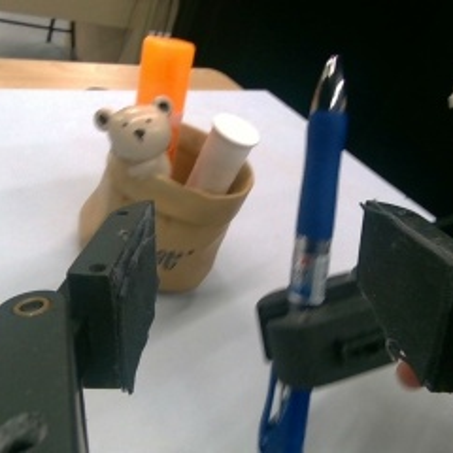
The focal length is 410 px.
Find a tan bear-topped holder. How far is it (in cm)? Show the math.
Position in the image: (195, 212)
Edge pixels: (107, 169), (223, 233)
Apparent size = √((223 − 107)² + (233 − 169)²) = 132 px
Real size ≈ 6.8 cm
Depth = focal length × real size / apparent size = 410 × 6.8 / 132 = 21.1 cm
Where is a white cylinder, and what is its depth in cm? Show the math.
Position in the image: (233, 138)
Edge pixels: (203, 147), (241, 164)
Apparent size = √((241 − 203)² + (164 − 147)²) = 42 px
Real size ≈ 2.2 cm
Depth = focal length × real size / apparent size = 410 × 2.2 / 42 = 21.5 cm
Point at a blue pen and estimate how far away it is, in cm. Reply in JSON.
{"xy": [282, 431], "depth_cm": 14.1}
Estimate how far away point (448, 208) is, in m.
1.026
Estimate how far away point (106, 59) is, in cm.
188.4
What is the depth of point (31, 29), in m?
2.163
